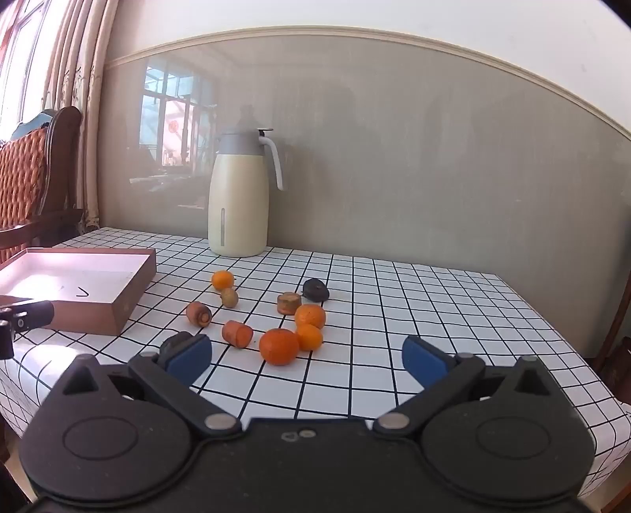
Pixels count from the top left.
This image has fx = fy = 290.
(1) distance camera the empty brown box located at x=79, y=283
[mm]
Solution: The camera is 406mm from the empty brown box located at x=79, y=283.
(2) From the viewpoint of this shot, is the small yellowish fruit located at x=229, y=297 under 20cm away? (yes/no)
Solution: no
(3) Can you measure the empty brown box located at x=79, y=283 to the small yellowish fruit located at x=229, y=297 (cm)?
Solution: I get 29.6cm.
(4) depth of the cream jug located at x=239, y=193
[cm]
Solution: 57.7cm, roughly.
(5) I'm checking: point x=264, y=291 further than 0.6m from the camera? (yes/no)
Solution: no
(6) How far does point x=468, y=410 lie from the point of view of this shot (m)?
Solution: Estimated at 0.055m.
